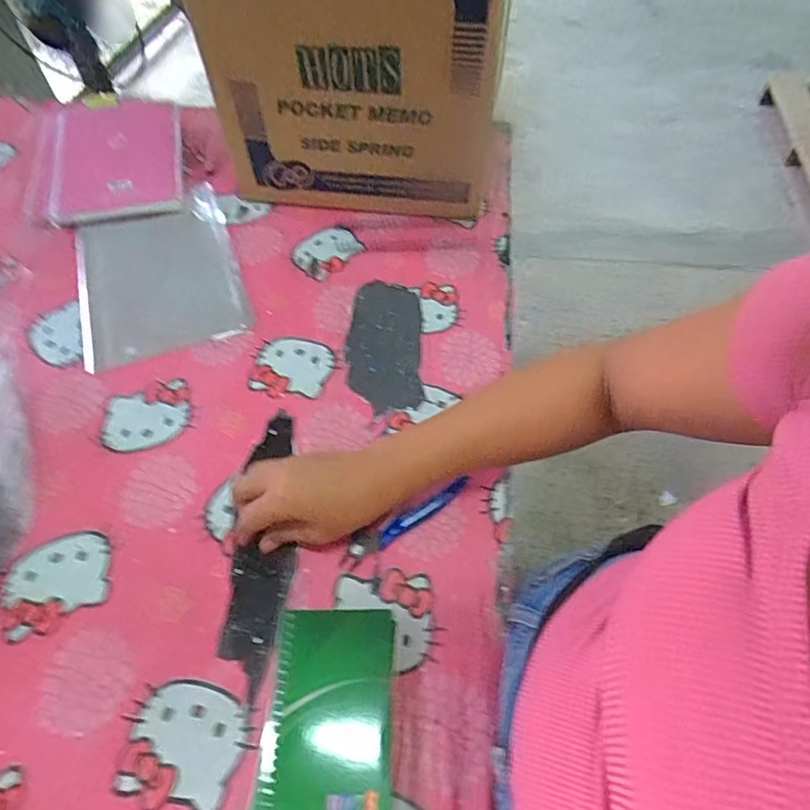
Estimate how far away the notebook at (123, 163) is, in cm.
70.1
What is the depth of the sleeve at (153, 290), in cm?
60.4
